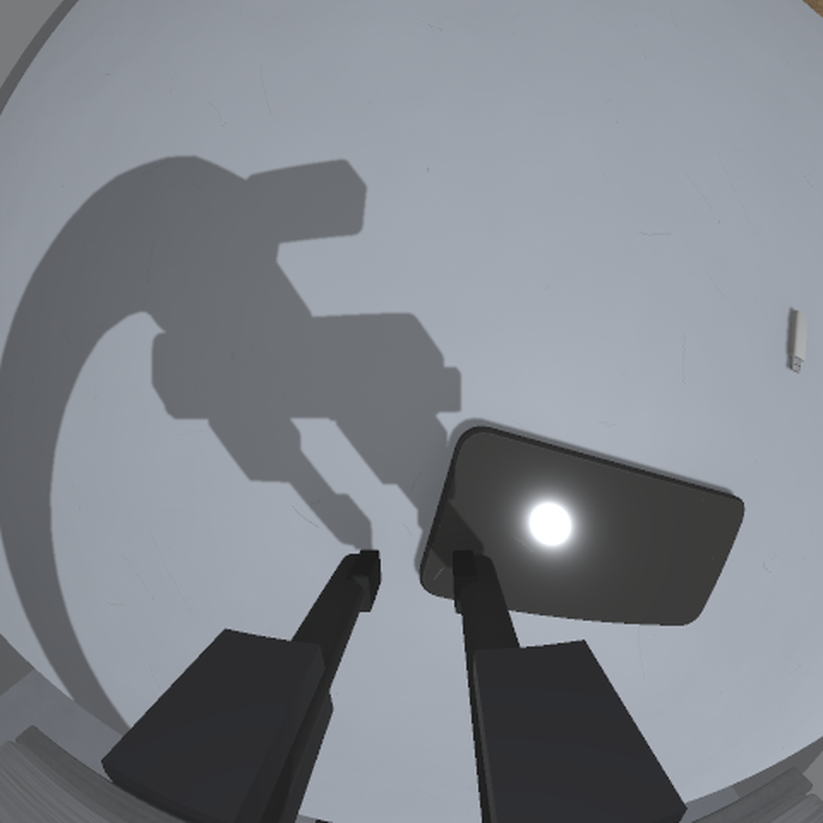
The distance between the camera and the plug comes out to 13.7 cm.
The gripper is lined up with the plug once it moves 19.3 cm right and 9.3 cm up.
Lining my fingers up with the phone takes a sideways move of 6.3 cm right.
